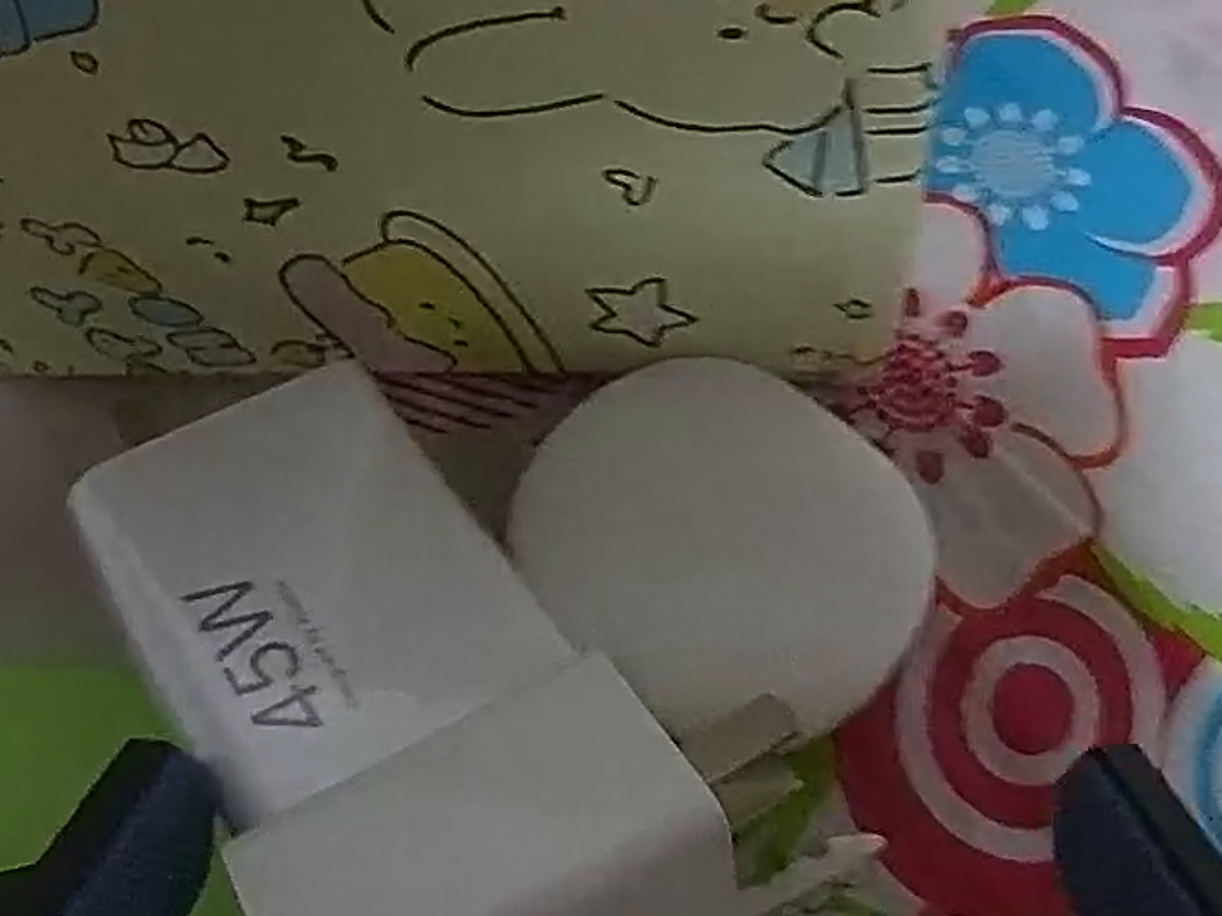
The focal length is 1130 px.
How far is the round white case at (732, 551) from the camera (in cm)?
14.8
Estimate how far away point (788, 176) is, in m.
0.13
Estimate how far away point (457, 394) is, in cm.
17.4
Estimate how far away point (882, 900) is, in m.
0.13
